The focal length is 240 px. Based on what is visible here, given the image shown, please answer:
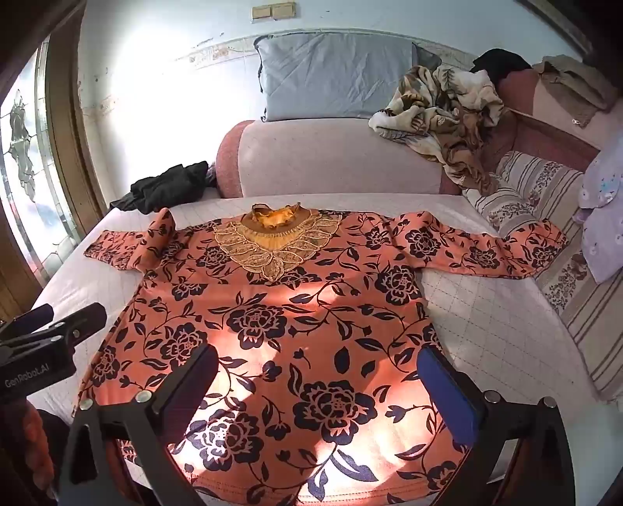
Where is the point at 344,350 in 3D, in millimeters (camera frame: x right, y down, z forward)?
(33, 88, 263)

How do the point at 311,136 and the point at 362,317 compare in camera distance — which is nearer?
the point at 362,317

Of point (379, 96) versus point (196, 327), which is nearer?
point (196, 327)

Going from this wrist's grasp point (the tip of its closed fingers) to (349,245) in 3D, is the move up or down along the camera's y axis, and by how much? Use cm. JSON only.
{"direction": "up", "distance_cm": 8.7}

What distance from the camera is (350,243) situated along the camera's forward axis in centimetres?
43.9

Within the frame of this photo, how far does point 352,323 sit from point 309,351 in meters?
0.06

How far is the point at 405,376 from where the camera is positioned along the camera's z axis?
230mm

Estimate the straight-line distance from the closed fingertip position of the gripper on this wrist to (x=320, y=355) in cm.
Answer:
14.1

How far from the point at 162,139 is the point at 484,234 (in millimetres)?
1267

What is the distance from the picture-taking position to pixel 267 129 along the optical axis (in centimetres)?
64.2

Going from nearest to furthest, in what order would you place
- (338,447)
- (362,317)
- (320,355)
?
1. (338,447)
2. (320,355)
3. (362,317)

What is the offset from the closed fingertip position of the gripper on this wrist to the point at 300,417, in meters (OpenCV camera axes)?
(-0.016, 0.102, 0.073)

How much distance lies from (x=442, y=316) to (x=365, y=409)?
17.4 cm

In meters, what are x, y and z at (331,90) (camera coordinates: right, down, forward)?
(0.050, -0.605, 0.623)

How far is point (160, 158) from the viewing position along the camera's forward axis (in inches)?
34.27

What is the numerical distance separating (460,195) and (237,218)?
675 millimetres

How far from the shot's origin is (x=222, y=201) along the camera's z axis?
646mm

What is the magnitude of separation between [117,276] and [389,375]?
1.758 feet

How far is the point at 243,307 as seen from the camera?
0.31m

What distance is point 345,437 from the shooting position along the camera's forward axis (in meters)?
0.18

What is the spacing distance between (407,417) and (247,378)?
171 millimetres

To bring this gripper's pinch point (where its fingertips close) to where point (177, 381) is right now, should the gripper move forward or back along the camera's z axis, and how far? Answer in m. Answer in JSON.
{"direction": "back", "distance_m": 0.059}

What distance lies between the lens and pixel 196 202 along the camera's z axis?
2.105 ft

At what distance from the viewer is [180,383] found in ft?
0.23

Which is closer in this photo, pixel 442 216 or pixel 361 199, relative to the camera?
pixel 442 216

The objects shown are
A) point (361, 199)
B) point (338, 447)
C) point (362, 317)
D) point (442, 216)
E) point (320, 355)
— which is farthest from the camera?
point (361, 199)

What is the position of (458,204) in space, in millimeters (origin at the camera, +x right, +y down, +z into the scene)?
(415, -200, 588)
